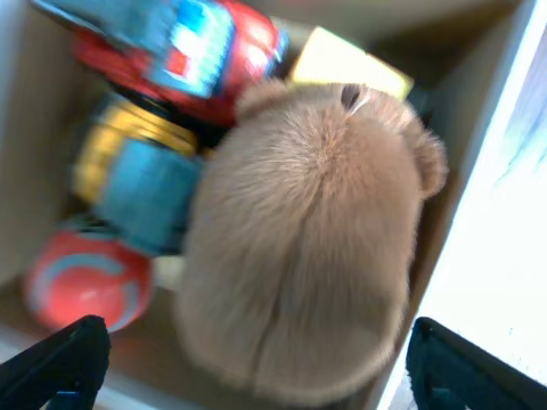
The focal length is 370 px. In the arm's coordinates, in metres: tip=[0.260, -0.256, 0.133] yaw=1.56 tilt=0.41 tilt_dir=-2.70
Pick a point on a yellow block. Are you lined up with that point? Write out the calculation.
Yellow block: pixel (332, 62)
Going straight down, the gripper lands at: (255, 318)
Gap right in the image ≈ 0.022 m
Gap up in the image ≈ 0.092 m
Image right, in the arm's axes = (cos(yaw), sin(yaw)) = (cos(1.56), sin(1.56)) = (0.011, 1.000)
Image up, in the arm's axes = (-sin(yaw), cos(yaw)) = (-1.000, 0.011)
Move = gap right × image right + gap up × image up = 0.022 × (0.011, 1.000) + 0.092 × (-1.000, 0.011) = (-0.092, 0.023) m
New position = tip + move = (0.260, -0.256) + (-0.092, 0.023) = (0.168, -0.233) m
Length of the move = √((-0.092)² + 0.023²) = 0.095 m
Lined up (within 0.02 m)? 0.095 ≥ 0.02, so no
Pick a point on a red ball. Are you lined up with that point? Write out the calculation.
Red ball: pixel (88, 278)
Going straight down, the gripper lands at: (255, 318)
Gap right in the image ≈ -0.085 m
Gap up in the image ≈ -0.007 m (measured parallel to the ground, though from here the point appears above the landing spot)
Image right, in the arm's axes = (cos(yaw), sin(yaw)) = (cos(1.56), sin(1.56)) = (0.011, 1.000)
Image up, in the arm's axes = (-sin(yaw), cos(yaw)) = (-1.000, 0.011)
Move = gap right × image right + gap up × image up = -0.085 × (0.011, 1.000) + (-0.007) × (-1.000, 0.011) = (0.006, -0.085) m
New position = tip + move = (0.260, -0.256) + (0.006, -0.085) = (0.266, -0.341) m
Length of the move = √(0.006² + (-0.085)²) = 0.085 m
Lined up (within 0.02 m)? 0.085 ≥ 0.02, so no
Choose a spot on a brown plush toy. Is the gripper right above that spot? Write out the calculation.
Brown plush toy: pixel (326, 169)
Going straight down, the gripper lands at: (255, 318)
Gap right in the image ≈ 0.020 m
Gap up in the image ≈ 0.043 m
Image right, in the arm's axes = (cos(yaw), sin(yaw)) = (cos(1.56), sin(1.56)) = (0.011, 1.000)
Image up, in the arm's axes = (-sin(yaw), cos(yaw)) = (-1.000, 0.011)
Move = gap right × image right + gap up × image up = 0.020 × (0.011, 1.000) + 0.043 × (-1.000, 0.011) = (-0.043, 0.020) m
New position = tip + move = (0.260, -0.256) + (-0.043, 0.020) = (0.217, -0.236) m
Length of the move = √((-0.043)² + 0.020²) = 0.047 m
Lined up (within 0.02 m)? 0.047 ≥ 0.02, so no
